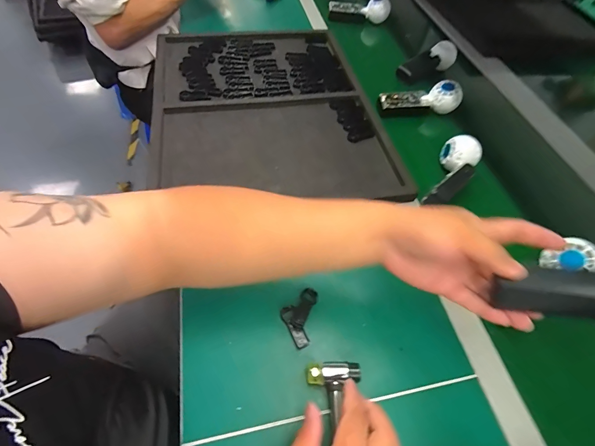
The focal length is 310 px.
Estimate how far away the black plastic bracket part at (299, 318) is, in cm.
40.7
